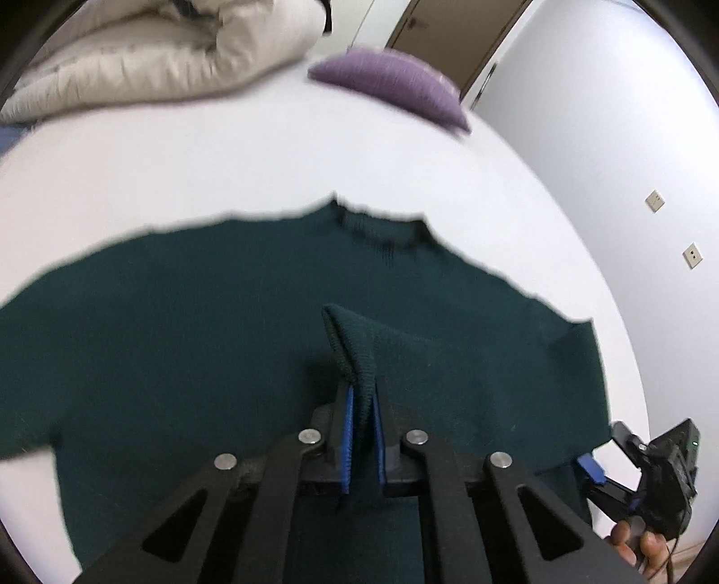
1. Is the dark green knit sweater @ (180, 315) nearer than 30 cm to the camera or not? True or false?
true
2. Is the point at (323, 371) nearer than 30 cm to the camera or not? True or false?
true
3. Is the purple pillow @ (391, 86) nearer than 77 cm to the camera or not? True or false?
true
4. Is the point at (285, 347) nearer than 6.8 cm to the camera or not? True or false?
false
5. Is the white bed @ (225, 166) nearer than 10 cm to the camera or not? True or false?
false
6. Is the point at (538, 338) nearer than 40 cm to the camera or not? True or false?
true
